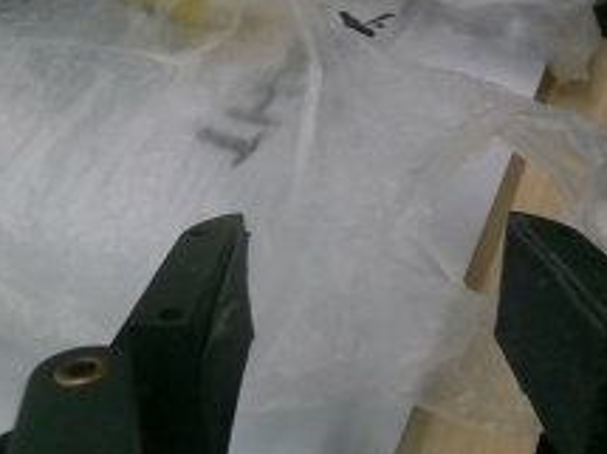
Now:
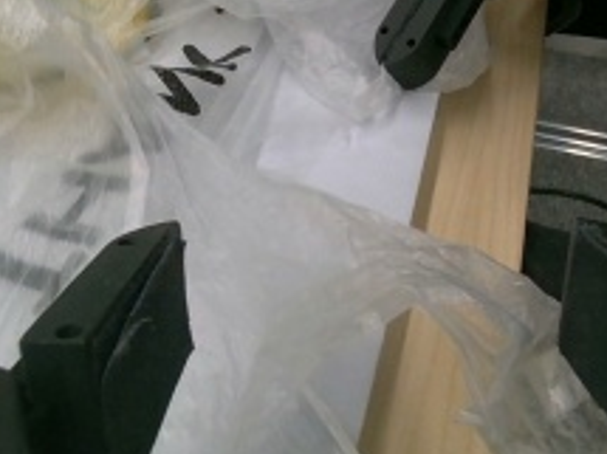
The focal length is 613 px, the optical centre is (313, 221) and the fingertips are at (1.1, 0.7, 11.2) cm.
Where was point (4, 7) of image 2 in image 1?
out of view
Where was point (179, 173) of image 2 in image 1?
[347, 69]
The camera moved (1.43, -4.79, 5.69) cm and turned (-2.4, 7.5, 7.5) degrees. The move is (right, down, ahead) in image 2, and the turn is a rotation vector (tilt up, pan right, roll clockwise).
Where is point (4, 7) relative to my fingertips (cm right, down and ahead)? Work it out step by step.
Match in image 1: out of view, so can't triangulate
Estimated depth: about 18.2 cm
Right of the camera = (x - centre x) * depth / focal length = (4 - 313) * 18.2 / 613 = -9.2 cm
Down from the camera = (y - centre y) * depth / focal length = (7 - 221) * 18.2 / 613 = -6.4 cm
From the fingertips = (right, down, depth) - fingertips = (-9.2, -6.4, 18.2) - (1.1, 0.7, 11.2) = (-10.3, -7.1, 7.0) cm
Between the fingers? no
